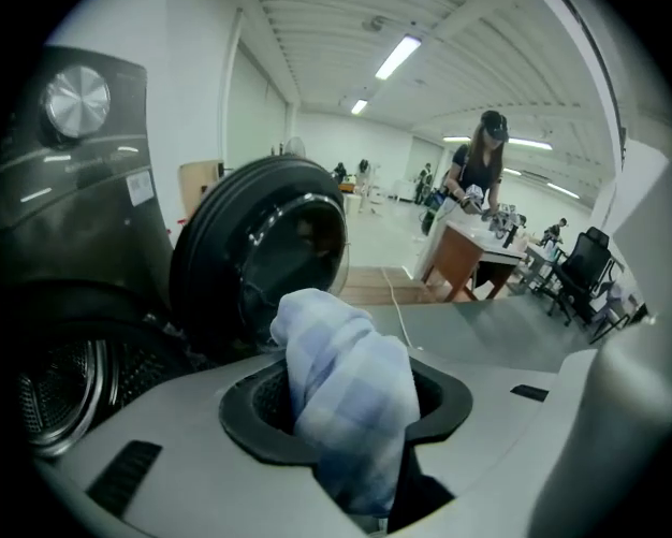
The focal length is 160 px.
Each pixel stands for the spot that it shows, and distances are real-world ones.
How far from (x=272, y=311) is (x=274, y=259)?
9.9cm

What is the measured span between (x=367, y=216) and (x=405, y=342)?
3144mm

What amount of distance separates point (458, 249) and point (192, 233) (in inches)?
50.38

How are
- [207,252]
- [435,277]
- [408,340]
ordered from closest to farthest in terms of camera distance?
[207,252] → [408,340] → [435,277]

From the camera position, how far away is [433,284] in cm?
129.3

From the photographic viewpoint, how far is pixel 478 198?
77.7 cm

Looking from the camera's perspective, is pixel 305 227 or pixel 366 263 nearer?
pixel 305 227

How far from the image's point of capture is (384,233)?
107.01 inches

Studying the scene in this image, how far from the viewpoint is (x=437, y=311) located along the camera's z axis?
91.2cm

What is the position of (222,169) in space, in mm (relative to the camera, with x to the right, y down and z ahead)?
(-1092, -950, 1228)

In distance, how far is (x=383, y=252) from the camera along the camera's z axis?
2071 mm

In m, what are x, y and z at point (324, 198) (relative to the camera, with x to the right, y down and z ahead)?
(-0.023, -0.140, 0.303)

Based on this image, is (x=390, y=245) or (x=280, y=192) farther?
(x=390, y=245)

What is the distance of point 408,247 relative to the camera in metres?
2.357

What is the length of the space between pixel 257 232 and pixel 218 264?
0.064m

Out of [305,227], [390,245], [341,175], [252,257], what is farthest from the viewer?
[341,175]

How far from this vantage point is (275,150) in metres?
2.367

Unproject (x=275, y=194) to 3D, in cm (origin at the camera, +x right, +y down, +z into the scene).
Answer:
(-8.7, -10.5, 21.1)

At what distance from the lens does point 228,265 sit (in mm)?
184

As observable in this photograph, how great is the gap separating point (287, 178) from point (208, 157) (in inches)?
63.53

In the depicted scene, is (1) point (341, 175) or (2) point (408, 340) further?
(1) point (341, 175)

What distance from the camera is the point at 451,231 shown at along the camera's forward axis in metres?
1.002

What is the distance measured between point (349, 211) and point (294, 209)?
3.339 m
